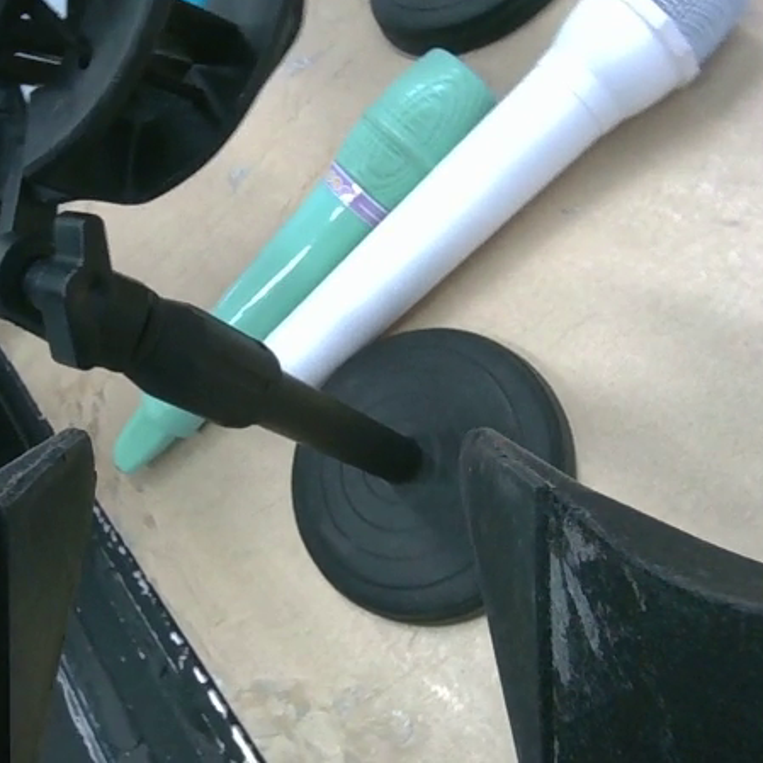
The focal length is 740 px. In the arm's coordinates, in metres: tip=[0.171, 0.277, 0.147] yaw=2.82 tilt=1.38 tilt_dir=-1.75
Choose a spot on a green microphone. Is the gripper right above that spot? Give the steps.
Green microphone: pixel (434, 101)
Where the gripper would land: (525, 550)
Gap right in the image ≈ 0.003 m
Gap up in the image ≈ 0.164 m
Image right, in the arm's axes = (cos(yaw), sin(yaw)) = (cos(2.82), sin(2.82)) = (-0.949, 0.316)
Image up, in the arm's axes = (-sin(yaw), cos(yaw)) = (-0.316, -0.949)
Move = gap right × image right + gap up × image up = 0.003 × (-0.949, 0.316) + 0.164 × (-0.316, -0.949) = (-0.055, -0.155) m
New position = tip + move = (0.171, 0.277) + (-0.055, -0.155) = (0.116, 0.122) m
Length of the move = √((-0.055)² + (-0.155)²) = 0.164 m
Lined up (within 0.02 m)? 0.164 ≥ 0.02, so no
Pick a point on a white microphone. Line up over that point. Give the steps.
White microphone: pixel (660, 7)
Where the gripper would land: (525, 550)
Gap right in the image ≈ 0.083 m
Gap up in the image ≈ 0.155 m
Image right, in the arm's axes = (cos(yaw), sin(yaw)) = (cos(2.82), sin(2.82)) = (-0.949, 0.316)
Image up, in the arm's axes = (-sin(yaw), cos(yaw)) = (-0.316, -0.949)
Move = gap right × image right + gap up × image up = 0.083 × (-0.949, 0.316) + 0.155 × (-0.316, -0.949) = (-0.128, -0.121) m
New position = tip + move = (0.171, 0.277) + (-0.128, -0.121) = (0.043, 0.156) m
Length of the move = √((-0.128)² + (-0.121)²) = 0.176 m
Lined up to begin with (within 0.02 m)? 0.176 ≥ 0.02, so no
